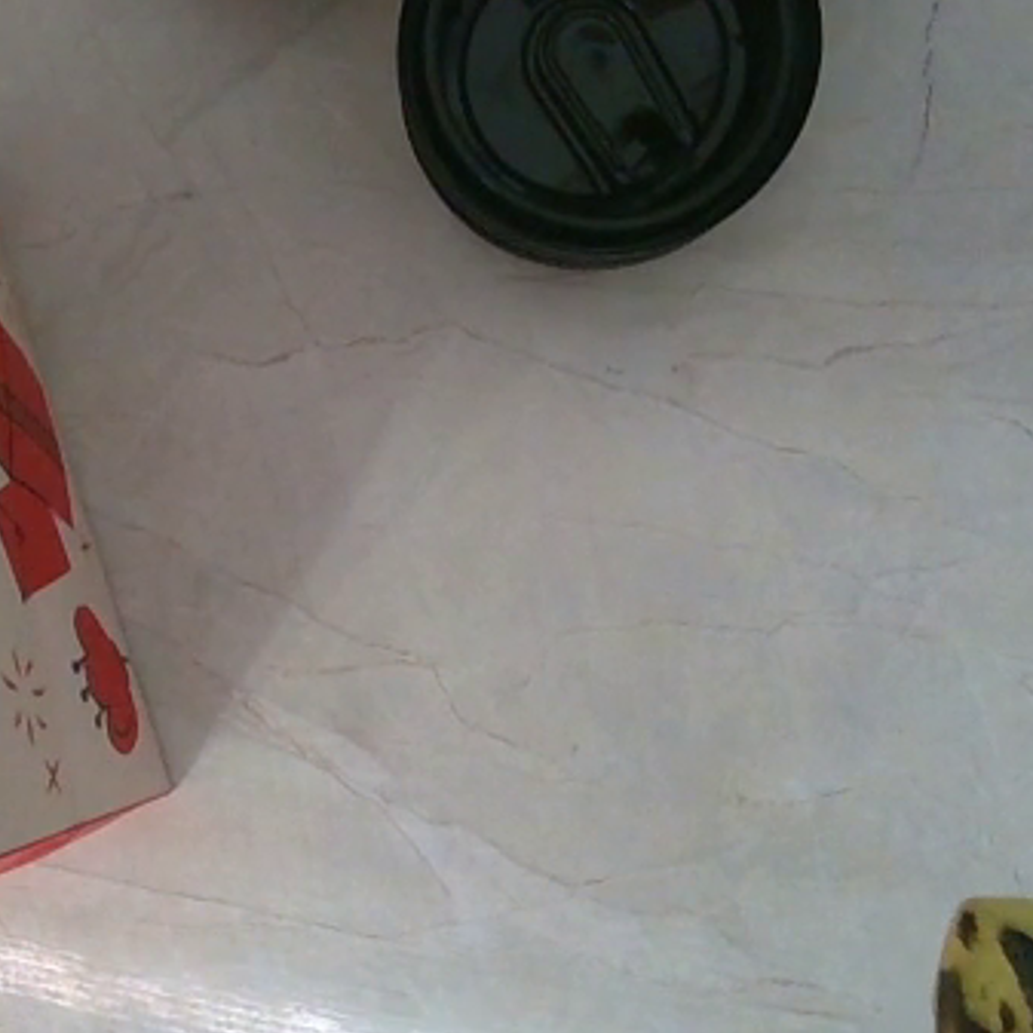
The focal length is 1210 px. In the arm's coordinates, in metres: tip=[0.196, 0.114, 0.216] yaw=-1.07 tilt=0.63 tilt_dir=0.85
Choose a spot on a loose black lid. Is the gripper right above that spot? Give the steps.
Loose black lid: at (608, 41)
Where the gripper would land: (562, 755)
Error right in the image ≈ 0.019 m
Error up in the image ≈ 0.163 m
Image right, in the arm's axes = (cos(yaw), sin(yaw)) = (cos(-1.07), sin(-1.07)) = (0.480, -0.877)
Image up, in the arm's axes = (-sin(yaw), cos(yaw)) = (0.877, 0.480)
Move = error right × image right + error up × image up = 0.019 × (0.480, -0.877) + 0.163 × (0.877, 0.480) = (0.152, 0.062) m
New position = tip + move = (0.196, 0.114) + (0.152, 0.062) = (0.348, 0.176) m
Distance to move = √(0.152² + 0.062²) = 0.164 m
Lined up (within 0.02 m)? 0.164 ≥ 0.02, so no
